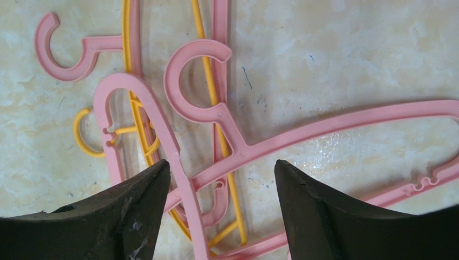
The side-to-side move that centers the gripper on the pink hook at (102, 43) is 14 cm left.
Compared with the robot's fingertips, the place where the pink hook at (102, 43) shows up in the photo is higher.
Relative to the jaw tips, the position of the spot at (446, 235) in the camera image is lower.
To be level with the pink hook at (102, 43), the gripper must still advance 16 cm.
